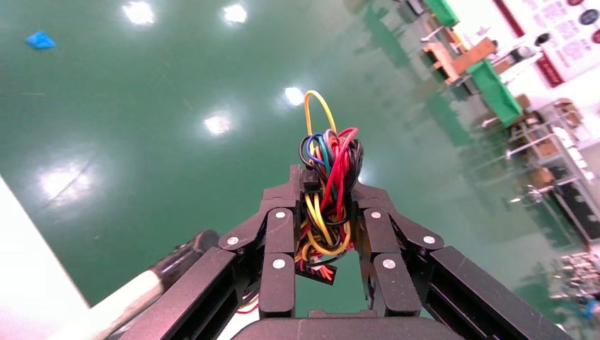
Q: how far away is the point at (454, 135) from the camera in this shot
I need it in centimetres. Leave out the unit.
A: 450.4
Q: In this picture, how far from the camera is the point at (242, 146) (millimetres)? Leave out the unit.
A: 1656
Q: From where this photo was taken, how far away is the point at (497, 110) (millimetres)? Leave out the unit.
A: 5781
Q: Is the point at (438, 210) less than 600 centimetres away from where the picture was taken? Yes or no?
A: yes
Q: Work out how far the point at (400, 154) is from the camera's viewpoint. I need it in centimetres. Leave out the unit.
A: 298.2
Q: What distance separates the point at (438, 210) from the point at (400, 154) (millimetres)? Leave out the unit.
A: 673
